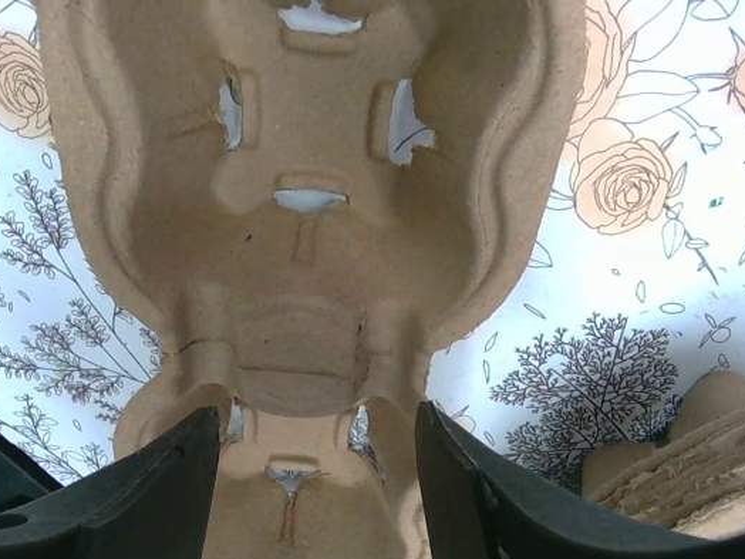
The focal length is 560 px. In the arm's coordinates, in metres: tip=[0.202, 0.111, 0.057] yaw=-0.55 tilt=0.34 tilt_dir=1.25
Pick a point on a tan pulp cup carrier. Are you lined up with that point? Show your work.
Tan pulp cup carrier: pixel (295, 320)
Where the gripper would land: (319, 399)
Gap right in the picture ≈ -0.007 m
Gap up in the picture ≈ 0.023 m
Picture right, in the arm's axes = (cos(yaw), sin(yaw)) = (cos(-0.55), sin(-0.55)) = (0.853, -0.523)
Picture up, in the arm's axes = (-sin(yaw), cos(yaw)) = (0.523, 0.853)
Move = gap right × picture right + gap up × picture up = -0.007 × (0.853, -0.523) + 0.023 × (0.523, 0.853) = (0.006, 0.023) m
Goal = tip + move = (0.202, 0.111) + (0.006, 0.023) = (0.208, 0.134) m
Length of the move = √(0.006² + 0.023²) = 0.024 m
Lined up (within 0.02 m)? 0.024 ≥ 0.02, so no
